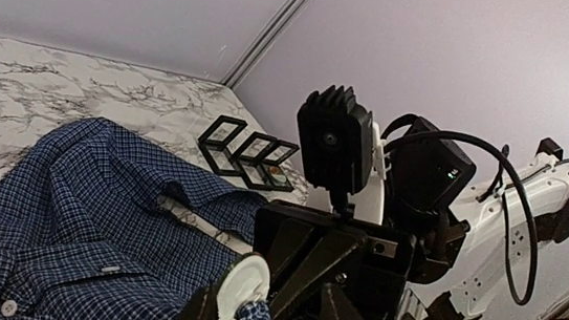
**how far sideways is the white button at <8, 308> from the tool tip
[cm]**
Left by 16.8 centimetres

**How far do I need to slide sideways to line up with the garment at <85, 184> in cm?**
Left by 20.7 centimetres

**gripper cam: up or down to line up with the white button at <8, 308>?**
Down

